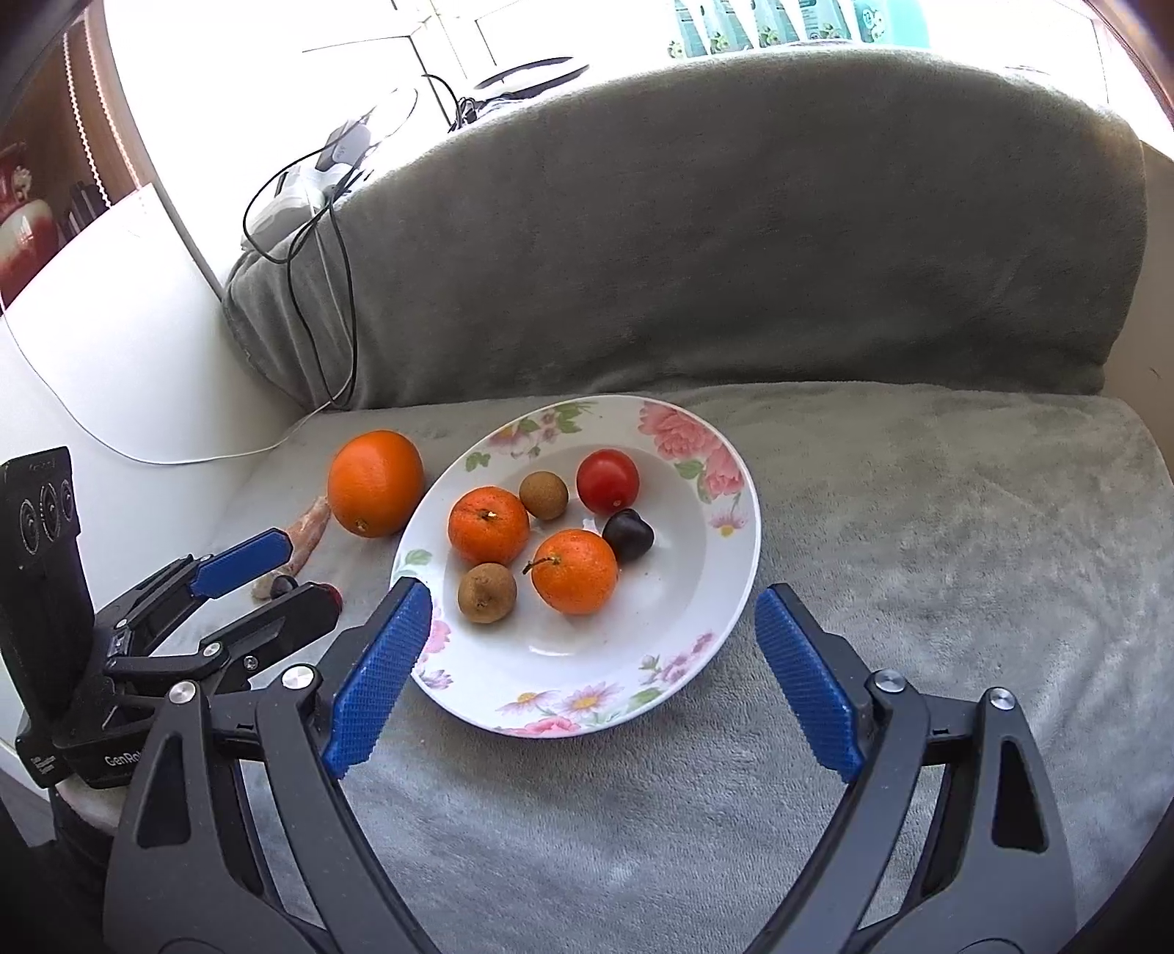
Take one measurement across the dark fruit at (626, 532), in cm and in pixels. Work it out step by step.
Physical span ≈ 2.2 cm
Edge pixels: (615, 514), (641, 555)
Span in the image = √((641 - 615)² + (555 - 514)²) = 49 px
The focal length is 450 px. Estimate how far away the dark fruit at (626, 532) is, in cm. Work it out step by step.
Distance from the camera = focal length × physical span / span in the image = 450 × 2.2 / 49 = 20.2 cm
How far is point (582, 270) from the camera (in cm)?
26.2
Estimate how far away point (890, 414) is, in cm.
21.0
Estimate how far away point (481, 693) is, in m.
0.161
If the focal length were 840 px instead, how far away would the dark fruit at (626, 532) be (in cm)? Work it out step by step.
Distance from the camera = focal length × physical span / span in the image = 840 × 2.2 / 49 = 37.7 cm
